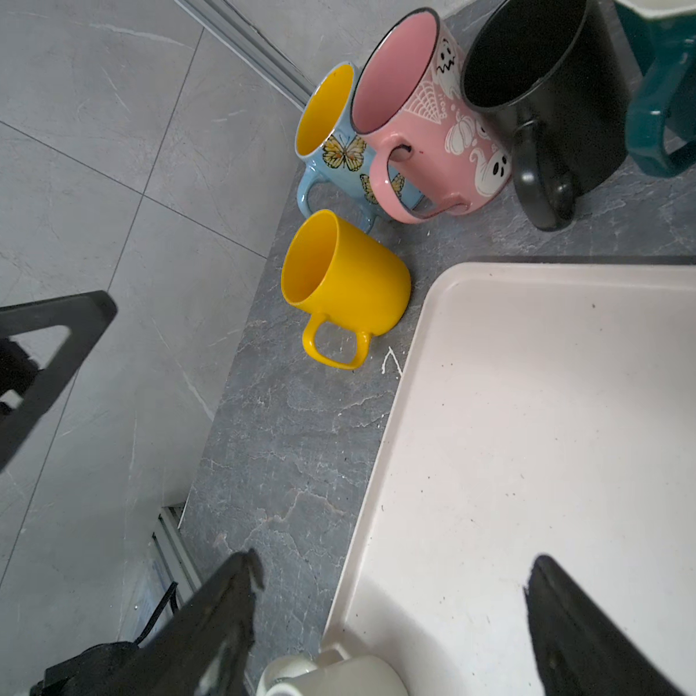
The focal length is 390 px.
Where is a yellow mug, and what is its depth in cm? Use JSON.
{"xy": [343, 279], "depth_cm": 31.2}
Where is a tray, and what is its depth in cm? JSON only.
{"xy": [684, 428], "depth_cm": 20.2}
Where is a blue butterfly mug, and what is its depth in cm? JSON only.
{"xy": [332, 148], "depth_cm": 33.3}
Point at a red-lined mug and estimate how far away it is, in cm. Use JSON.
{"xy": [413, 117], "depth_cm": 25.9}
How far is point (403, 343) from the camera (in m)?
0.367
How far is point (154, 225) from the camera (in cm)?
59.9
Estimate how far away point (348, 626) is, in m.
0.318
